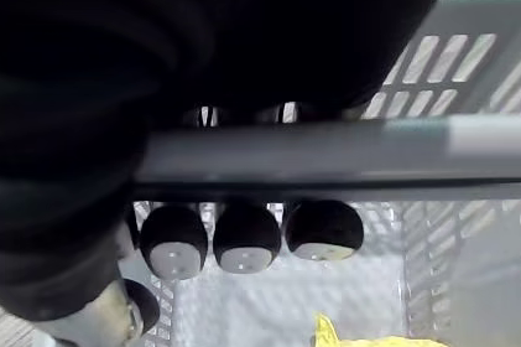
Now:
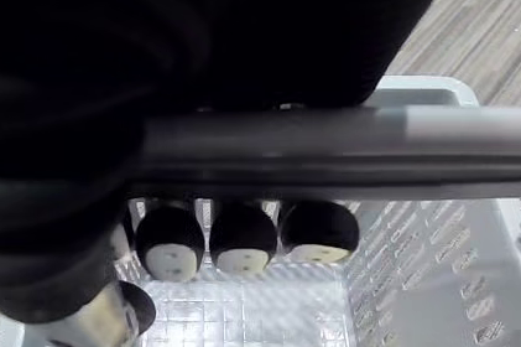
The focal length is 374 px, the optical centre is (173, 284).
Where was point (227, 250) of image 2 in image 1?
on the gripper
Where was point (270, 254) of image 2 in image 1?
on the gripper
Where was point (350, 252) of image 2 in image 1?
on the gripper
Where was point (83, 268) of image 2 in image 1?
on the gripper
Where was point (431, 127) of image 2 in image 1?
moved
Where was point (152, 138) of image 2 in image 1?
on the gripper
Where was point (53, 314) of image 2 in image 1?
on the gripper
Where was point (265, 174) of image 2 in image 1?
on the gripper
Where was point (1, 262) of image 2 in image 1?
on the gripper
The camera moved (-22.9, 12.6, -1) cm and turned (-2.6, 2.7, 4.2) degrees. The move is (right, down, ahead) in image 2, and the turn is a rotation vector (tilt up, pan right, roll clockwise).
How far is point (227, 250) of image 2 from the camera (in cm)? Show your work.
In image 1: it moves with the camera, so can't triangulate
Estimated depth ≈ 9.8 cm
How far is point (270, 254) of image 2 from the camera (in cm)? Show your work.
In image 1: it moves with the camera, so can't triangulate
Estimated depth ≈ 10.1 cm
